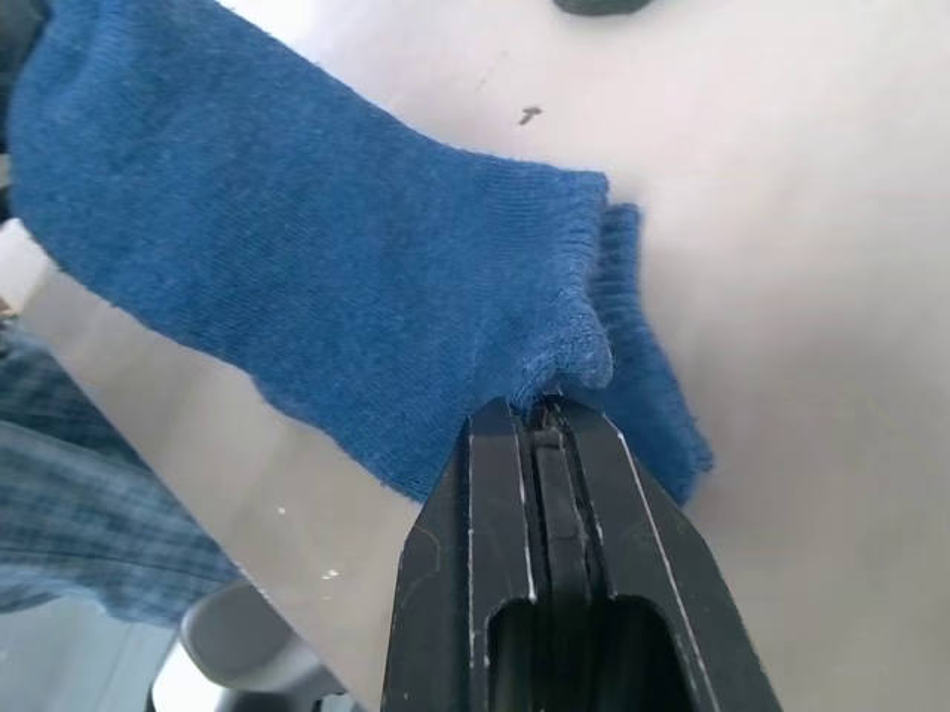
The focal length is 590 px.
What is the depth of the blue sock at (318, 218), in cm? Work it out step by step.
Physical size ≈ 6.8 cm
Endpoints: (249, 373), (370, 104)
Apparent size = √((370 - 249)² + (373 - 104)²) = 295 px
Depth = focal length × physical size / apparent size = 590 × 6.8 / 295 = 13.6 cm
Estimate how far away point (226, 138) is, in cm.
12.3
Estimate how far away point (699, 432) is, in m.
0.13
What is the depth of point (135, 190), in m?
0.12
